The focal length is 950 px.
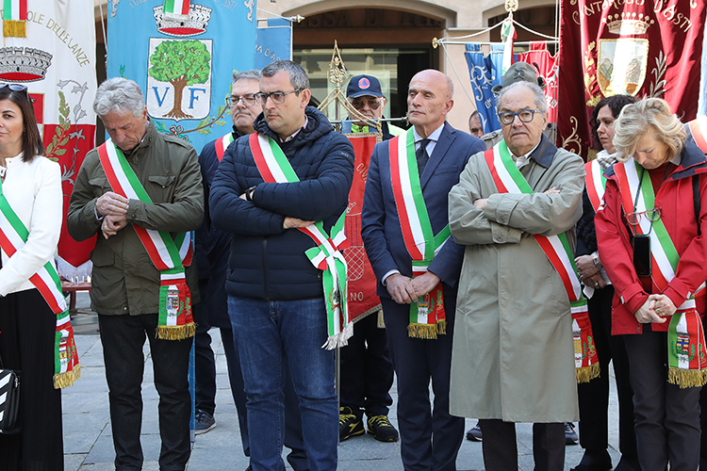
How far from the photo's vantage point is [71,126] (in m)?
6.32

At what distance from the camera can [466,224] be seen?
3.96m

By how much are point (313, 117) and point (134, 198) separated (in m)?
0.92

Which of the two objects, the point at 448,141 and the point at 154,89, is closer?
the point at 448,141

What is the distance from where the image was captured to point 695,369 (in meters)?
3.79

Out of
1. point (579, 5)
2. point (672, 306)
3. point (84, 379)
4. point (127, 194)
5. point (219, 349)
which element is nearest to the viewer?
point (672, 306)

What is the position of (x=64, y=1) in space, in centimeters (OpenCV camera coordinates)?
(-191, -155, 633)

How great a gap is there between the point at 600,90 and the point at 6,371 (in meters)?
3.74

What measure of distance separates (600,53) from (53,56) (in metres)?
3.52

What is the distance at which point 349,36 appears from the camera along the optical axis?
546 inches

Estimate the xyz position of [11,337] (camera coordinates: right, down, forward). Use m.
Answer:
(-1.50, 0.45, 4.17)

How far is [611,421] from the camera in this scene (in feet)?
19.3

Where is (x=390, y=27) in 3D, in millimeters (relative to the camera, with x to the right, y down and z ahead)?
(541, -3014, 13827)

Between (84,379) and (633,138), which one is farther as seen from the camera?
(84,379)

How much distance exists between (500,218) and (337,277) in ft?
2.64

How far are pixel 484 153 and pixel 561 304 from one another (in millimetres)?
754

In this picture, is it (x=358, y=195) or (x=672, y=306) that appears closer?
(x=672, y=306)

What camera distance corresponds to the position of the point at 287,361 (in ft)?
14.5

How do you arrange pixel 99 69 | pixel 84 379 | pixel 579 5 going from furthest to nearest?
pixel 99 69, pixel 84 379, pixel 579 5

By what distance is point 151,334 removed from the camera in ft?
15.0

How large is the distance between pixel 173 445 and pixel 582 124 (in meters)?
3.11

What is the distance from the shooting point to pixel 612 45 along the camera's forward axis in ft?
19.1

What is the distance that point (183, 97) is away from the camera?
6.09 m
